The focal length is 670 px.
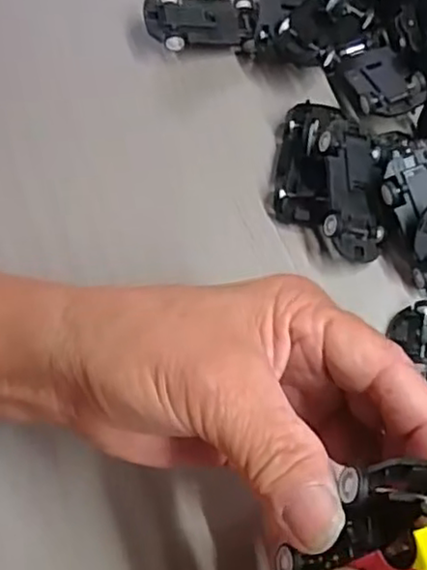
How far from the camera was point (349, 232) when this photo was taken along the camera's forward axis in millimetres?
286

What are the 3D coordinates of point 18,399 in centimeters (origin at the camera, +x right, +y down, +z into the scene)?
(-6.5, 3.9, 23.2)

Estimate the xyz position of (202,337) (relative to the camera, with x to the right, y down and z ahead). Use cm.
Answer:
(-0.3, 1.5, 19.3)

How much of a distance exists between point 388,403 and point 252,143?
175mm

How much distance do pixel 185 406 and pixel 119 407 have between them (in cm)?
2.3

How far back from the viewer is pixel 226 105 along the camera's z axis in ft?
1.099

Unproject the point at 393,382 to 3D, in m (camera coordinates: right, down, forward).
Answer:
(0.052, 0.028, 0.188)

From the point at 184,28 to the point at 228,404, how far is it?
0.734ft

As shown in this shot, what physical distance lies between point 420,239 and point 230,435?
13.9 cm

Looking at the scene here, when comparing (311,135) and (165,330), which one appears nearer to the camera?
(165,330)

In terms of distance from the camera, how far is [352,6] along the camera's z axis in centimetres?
33.5

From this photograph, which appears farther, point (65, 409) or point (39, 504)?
point (39, 504)

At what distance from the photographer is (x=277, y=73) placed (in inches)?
13.39

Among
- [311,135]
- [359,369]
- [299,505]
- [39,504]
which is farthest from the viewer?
[311,135]

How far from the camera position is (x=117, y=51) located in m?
0.358

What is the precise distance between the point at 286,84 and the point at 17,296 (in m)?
0.183

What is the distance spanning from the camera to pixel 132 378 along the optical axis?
0.193m

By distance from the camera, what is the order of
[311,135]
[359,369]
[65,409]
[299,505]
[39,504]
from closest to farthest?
[299,505] → [359,369] → [65,409] → [39,504] → [311,135]

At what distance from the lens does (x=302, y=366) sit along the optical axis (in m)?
0.208

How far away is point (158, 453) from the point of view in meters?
0.221

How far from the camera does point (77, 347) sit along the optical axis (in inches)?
8.08

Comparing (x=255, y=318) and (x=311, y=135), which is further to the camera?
(x=311, y=135)

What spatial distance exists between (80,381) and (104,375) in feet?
0.040
